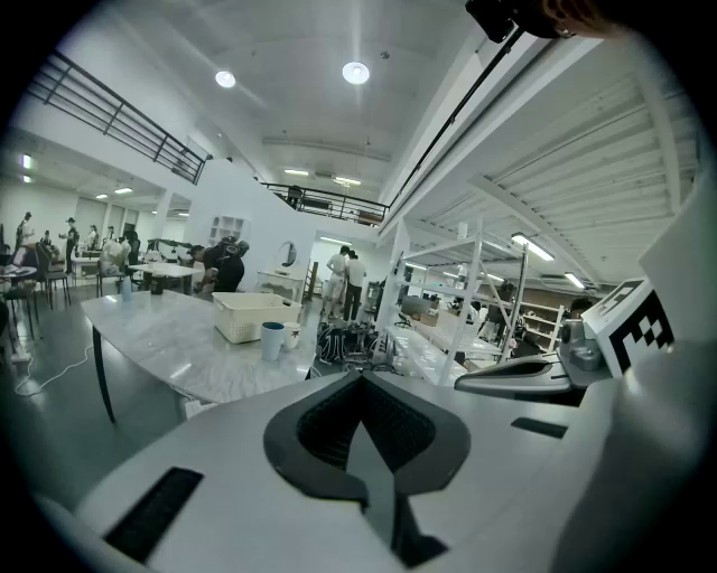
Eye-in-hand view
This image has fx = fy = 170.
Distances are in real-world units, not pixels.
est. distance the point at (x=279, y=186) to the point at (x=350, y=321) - 4.83 meters
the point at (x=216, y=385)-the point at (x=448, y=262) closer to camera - The point at (x=216, y=385)
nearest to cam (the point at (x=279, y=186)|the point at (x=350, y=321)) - The point at (x=350, y=321)
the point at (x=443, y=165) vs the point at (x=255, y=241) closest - The point at (x=443, y=165)
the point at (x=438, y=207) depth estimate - 2.41 meters
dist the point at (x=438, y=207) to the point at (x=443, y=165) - 0.91 meters
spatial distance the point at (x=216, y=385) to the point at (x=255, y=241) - 4.01 meters
